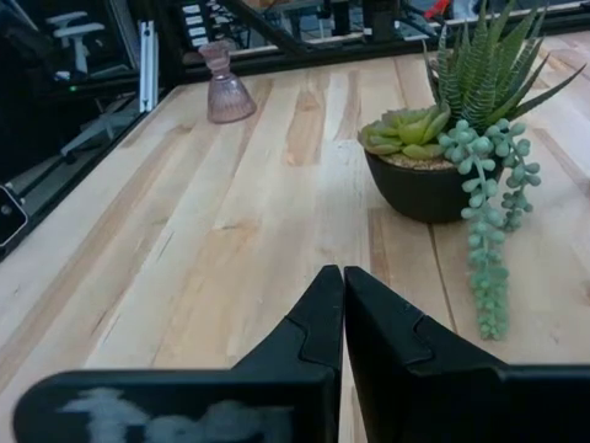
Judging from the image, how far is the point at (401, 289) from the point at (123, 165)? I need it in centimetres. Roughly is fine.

37 cm

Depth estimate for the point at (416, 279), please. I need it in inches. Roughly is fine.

10 in

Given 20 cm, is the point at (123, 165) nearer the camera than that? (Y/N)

N

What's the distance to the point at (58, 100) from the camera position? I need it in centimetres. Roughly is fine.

76 cm

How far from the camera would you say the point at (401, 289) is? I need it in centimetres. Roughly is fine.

25 cm

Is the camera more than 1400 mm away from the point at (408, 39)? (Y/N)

N

